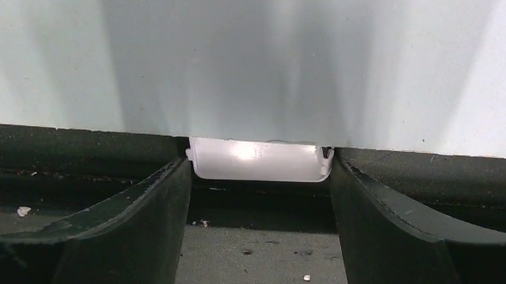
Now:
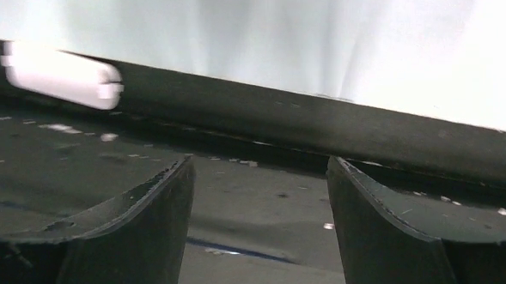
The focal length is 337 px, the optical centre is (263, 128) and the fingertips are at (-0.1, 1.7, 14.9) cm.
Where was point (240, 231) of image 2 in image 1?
out of view
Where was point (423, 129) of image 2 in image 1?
[412, 162]
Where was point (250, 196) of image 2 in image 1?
[212, 257]
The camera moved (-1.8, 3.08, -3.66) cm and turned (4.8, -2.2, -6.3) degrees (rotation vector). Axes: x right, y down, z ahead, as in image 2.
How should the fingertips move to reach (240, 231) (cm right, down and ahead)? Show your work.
In image 1: out of view, so can't triangulate
Estimated depth: about 19.3 cm
Right of the camera = (x - centre x) * depth / focal length = (240 - 263) * 19.3 / 337 = -1.3 cm
Down from the camera = (y - centre y) * depth / focal length = (231 - 128) * 19.3 / 337 = 5.9 cm
Offset = (right, down, depth) - fingertips = (-1.3, 5.9, 19.3) - (-0.1, 1.7, 14.9) = (-1.2, 4.2, 4.4) cm
Would closing now pinch that exact spot? no
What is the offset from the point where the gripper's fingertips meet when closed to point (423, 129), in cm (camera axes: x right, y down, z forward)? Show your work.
In image 1: (412, 162)
Lens distortion: small
Without the rotation = (412, 162) rotated by (-4.8, 2.2, 6.3) degrees = (424, 209)
Parallax in y = 209 - 129 = 80 px
Pixels from centre = 209 - 128 = 81 px
Depth = (focal length * move down - pixels from centre * move ahead) / parallax = (337 * 3.08 - 81 * (-3.66)) / 80 = (1037.96 - (-296.46)) / 80 = 1334.42 / 80 = 16.7 cm
Right of the camera = (x - centre x) * depth / focal length = (423 - 263) * 16.7 / 337 = 7.9 cm
Down from the camera = (y - centre y) * depth / focal length = (129 - 128) * 16.7 / 337 = 0.0 cm
Offset = (right, down, depth) - fingertips = (7.9, 0.0, 16.7) - (-0.1, 1.7, 14.9) = (8.0, -1.7, 1.8) cm
Would closing now pinch that exact spot? no
